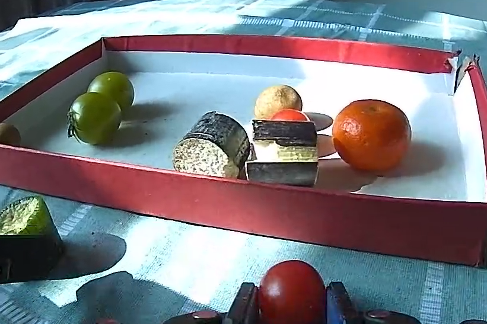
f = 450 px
need width of the orange located at x=369, y=131
[cm] Answer in a sentence. -> The real width of the orange located at x=369, y=131 is roughly 4.3 cm.
Find the depth of the orange located at x=369, y=131. [cm] Answer in a sentence. -> The orange located at x=369, y=131 sits 23.1 cm from the camera.
How far is the tan round fruit located at x=273, y=99 located from the red cherry tomato located at x=290, y=289, in cm? Answer in a sentence. -> The tan round fruit located at x=273, y=99 and the red cherry tomato located at x=290, y=289 sit about 16.3 cm from each other.
